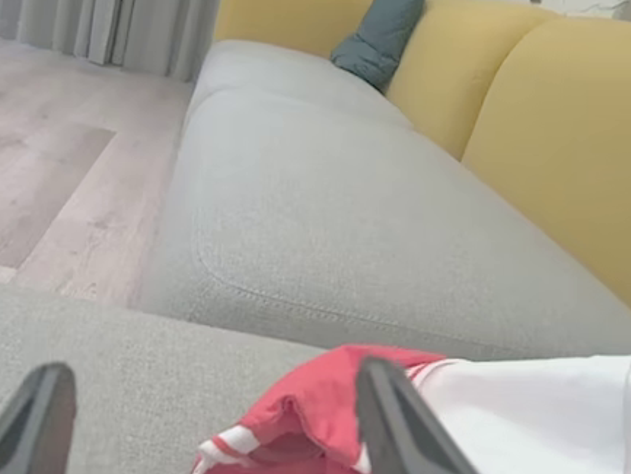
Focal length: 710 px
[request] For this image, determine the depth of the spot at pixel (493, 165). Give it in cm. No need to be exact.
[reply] 156
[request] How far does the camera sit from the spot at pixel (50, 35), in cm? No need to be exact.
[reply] 359
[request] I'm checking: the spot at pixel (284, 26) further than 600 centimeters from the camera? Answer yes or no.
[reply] No
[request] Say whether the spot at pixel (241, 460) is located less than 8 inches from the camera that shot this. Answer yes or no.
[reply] No
